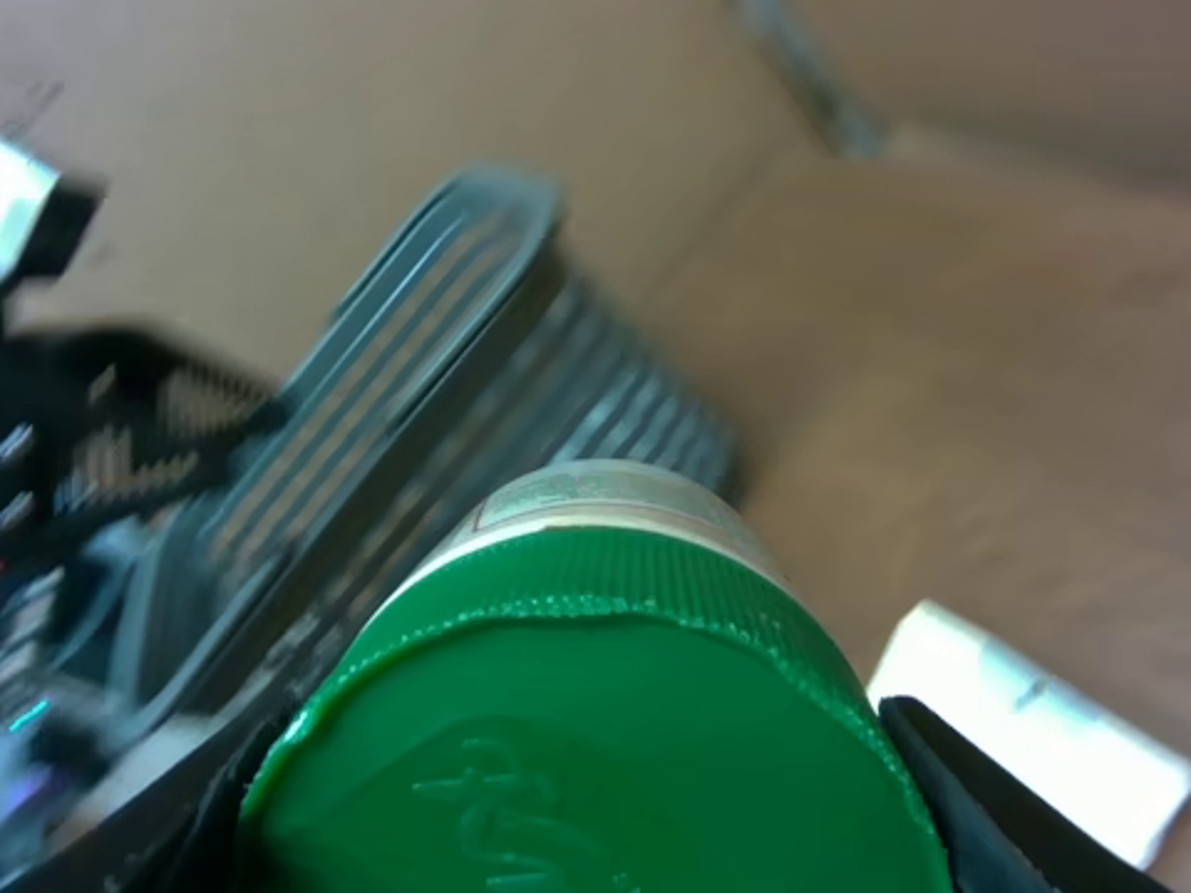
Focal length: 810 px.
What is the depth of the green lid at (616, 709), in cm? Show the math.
Real size ≈ 4.7 cm
Endpoints: (306, 709), (869, 709)
Size in the image = 869 − 306 = 563 px
Depth = focal length × real size ÷ size in the image = 810 × 4.7 ÷ 563 = 6.8 cm
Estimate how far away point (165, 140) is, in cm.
70.9
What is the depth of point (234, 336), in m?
0.796
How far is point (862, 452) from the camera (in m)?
0.579
